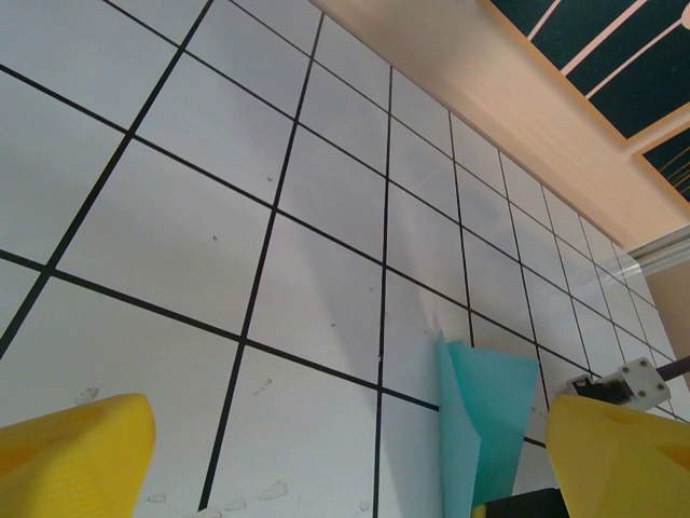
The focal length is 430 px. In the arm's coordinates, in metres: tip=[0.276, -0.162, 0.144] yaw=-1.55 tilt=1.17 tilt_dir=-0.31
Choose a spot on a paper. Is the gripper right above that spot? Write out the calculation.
Paper: at (487, 385)
Going straight down, the gripper lands at: (155, 480)
Error right in the image ≈ 0.213 m
Error up in the image ≈ 0.077 m
Image right, in the arm's axes = (cos(yaw), sin(yaw)) = (cos(-1.55), sin(-1.55)) = (0.021, -1.000)
Image up, in the arm's axes = (-sin(yaw), cos(yaw)) = (1.000, 0.021)
Move = error right * image right + error up * image up = 0.213 * (0.021, -1.000) + 0.077 * (1.000, 0.021) = (0.081, -0.211) m
Target = tip + move = (0.276, -0.162) + (0.081, -0.211) = (0.357, -0.373) m
Distance to move = sqrt(0.081^2 + (-0.211)^2) = 0.226 m
Lined up (within 0.02 m)? 0.226 >= 0.02, so no
